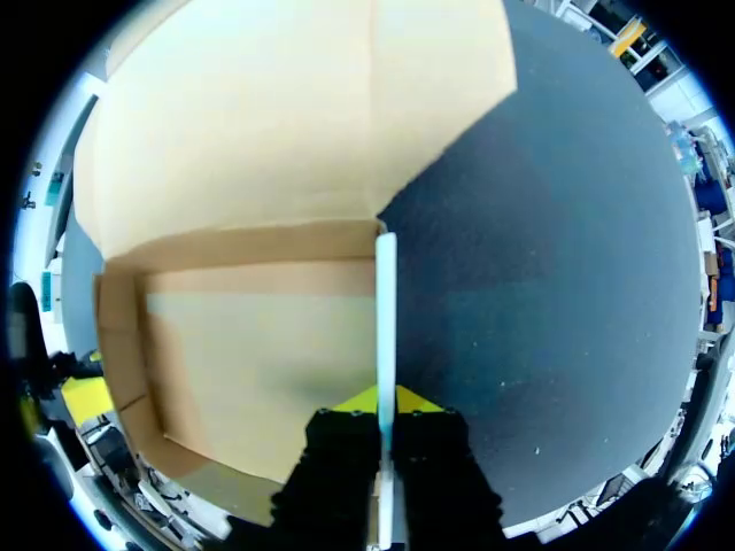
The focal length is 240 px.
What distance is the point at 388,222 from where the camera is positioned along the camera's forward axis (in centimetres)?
10.4

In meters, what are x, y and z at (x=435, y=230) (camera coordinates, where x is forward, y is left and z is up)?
(0.103, -0.023, 0.029)

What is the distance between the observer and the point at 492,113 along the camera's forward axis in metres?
0.10

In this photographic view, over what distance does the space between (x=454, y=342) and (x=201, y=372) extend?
0.468 ft

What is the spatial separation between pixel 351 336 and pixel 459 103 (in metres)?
0.14

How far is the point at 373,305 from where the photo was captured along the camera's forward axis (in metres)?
0.11

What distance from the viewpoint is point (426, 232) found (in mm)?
103

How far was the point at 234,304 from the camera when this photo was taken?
109mm

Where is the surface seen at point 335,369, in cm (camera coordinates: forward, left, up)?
(10.7, 2.2, -3.5)

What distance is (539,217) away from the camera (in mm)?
101

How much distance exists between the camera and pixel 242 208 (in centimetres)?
10.6

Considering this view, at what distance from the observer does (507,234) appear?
102 mm

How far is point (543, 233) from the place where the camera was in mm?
101

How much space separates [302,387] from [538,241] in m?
0.14

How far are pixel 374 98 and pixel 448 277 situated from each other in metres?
0.11

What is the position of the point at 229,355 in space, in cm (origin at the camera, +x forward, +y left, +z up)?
(10.6, 8.3, -3.2)

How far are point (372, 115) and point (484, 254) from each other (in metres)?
0.09
